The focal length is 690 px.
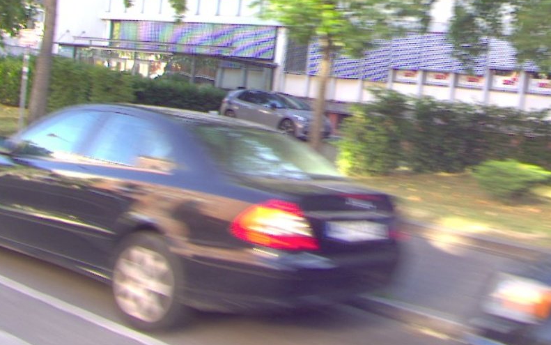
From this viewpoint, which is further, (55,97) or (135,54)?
(135,54)

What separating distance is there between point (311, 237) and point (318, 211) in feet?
0.56

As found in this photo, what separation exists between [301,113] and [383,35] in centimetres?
1365

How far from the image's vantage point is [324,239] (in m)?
4.66

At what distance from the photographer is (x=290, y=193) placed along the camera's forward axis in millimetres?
4858

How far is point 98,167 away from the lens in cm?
559

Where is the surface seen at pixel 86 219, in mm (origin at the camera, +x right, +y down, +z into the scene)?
(-1298, 317, 5356)

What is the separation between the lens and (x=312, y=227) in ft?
14.5

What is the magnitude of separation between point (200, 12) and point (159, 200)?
31610 millimetres

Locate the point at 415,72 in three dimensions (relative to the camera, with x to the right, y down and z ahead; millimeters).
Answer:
(5483, -3790, 26590)

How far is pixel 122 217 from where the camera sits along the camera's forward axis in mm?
5017

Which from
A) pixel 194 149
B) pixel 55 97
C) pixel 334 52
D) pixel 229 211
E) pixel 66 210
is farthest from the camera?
pixel 55 97

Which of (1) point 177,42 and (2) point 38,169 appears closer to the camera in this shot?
(2) point 38,169

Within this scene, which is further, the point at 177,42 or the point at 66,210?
the point at 177,42

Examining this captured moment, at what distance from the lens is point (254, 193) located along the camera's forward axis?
4678mm

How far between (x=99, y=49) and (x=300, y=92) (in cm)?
1045

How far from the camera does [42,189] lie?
579 centimetres

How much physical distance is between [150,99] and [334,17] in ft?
52.3

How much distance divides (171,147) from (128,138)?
2.14 ft

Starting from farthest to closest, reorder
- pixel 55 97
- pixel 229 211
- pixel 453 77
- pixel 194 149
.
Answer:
pixel 453 77
pixel 55 97
pixel 194 149
pixel 229 211

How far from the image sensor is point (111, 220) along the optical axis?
507 cm

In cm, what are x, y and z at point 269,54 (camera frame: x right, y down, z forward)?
(-18, -515, 3175)

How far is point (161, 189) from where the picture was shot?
4987 mm
